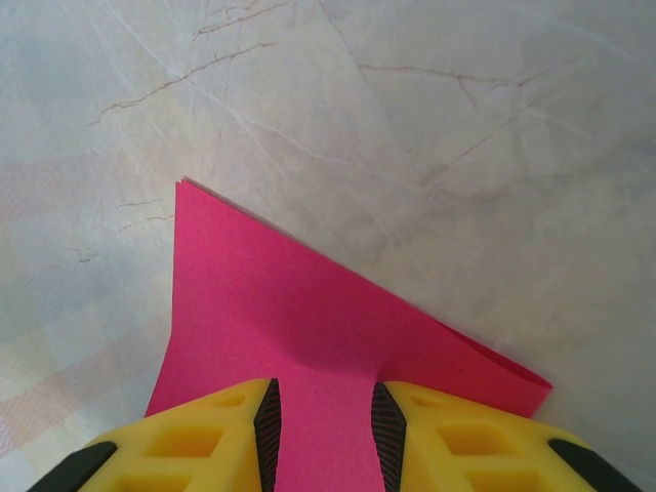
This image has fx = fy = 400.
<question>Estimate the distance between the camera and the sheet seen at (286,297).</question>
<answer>97 mm.</answer>
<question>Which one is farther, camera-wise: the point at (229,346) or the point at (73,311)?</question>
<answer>The point at (73,311).</answer>
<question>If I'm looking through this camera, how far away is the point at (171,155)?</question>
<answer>103 mm.</answer>
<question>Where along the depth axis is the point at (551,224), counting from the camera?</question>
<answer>62 mm.</answer>
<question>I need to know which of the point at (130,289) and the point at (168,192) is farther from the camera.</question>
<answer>The point at (130,289).</answer>
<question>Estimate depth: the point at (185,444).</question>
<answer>72 mm.</answer>
